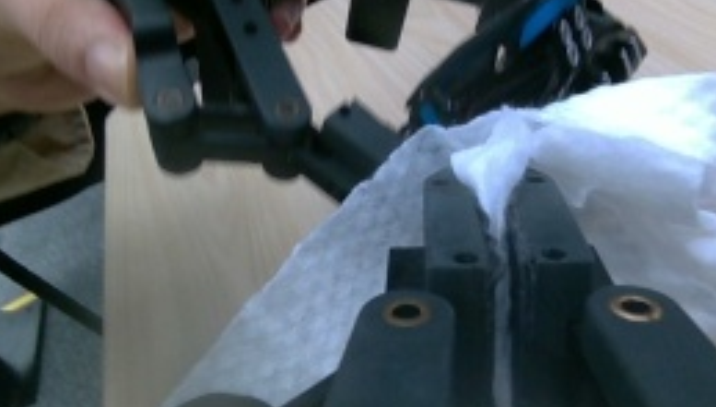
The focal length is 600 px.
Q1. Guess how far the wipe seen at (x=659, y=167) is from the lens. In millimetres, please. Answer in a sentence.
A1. It's about 105 mm away.

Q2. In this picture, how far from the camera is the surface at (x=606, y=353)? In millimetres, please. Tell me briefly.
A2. 62 mm, roughly.

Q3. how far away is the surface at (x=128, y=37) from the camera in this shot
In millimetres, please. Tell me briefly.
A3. Roughly 138 mm.

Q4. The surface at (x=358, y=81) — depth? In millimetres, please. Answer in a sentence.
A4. The surface at (x=358, y=81) sits about 403 mm away.

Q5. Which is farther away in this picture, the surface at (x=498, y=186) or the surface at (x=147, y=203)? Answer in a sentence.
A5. The surface at (x=147, y=203) lies farther out.

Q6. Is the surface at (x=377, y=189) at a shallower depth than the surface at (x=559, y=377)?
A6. no

